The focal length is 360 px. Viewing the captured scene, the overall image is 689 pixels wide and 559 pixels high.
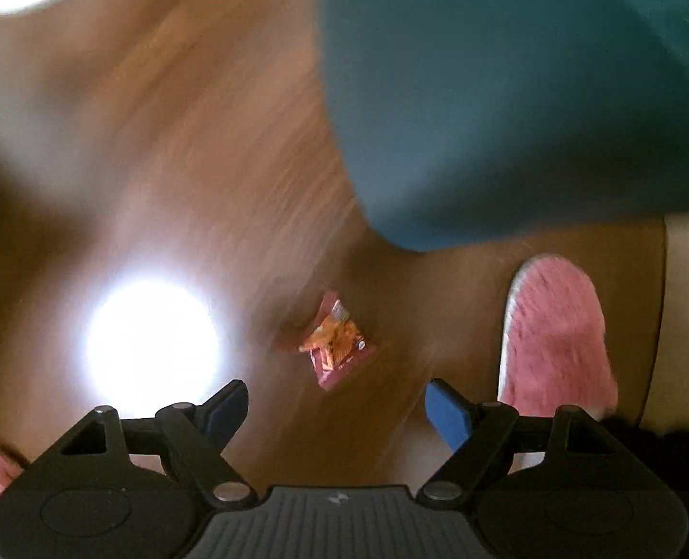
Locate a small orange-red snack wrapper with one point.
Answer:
(337, 343)

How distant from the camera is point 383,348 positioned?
0.353 meters

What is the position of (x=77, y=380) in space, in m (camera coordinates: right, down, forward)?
(-0.275, 0.098, 0.280)

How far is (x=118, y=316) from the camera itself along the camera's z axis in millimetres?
300

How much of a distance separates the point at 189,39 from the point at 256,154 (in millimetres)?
197

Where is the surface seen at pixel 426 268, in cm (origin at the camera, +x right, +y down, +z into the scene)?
(8.6, -1.1, 36.9)

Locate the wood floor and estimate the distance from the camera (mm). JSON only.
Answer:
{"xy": [227, 182], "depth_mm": 345}

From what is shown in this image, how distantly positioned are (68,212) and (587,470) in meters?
0.434

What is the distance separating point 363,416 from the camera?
348mm

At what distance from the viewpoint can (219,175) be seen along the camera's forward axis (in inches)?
13.54

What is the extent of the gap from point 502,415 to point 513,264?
1.078 feet

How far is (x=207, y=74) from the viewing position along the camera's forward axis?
345 millimetres

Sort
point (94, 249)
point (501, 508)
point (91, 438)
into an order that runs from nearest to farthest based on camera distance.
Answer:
point (501, 508) → point (91, 438) → point (94, 249)

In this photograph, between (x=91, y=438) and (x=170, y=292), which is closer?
(x=91, y=438)

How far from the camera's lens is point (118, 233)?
308 millimetres

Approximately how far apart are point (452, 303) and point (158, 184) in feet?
1.099

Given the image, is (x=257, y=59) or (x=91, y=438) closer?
(x=91, y=438)

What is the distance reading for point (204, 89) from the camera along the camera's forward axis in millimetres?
343

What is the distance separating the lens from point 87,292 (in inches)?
11.54
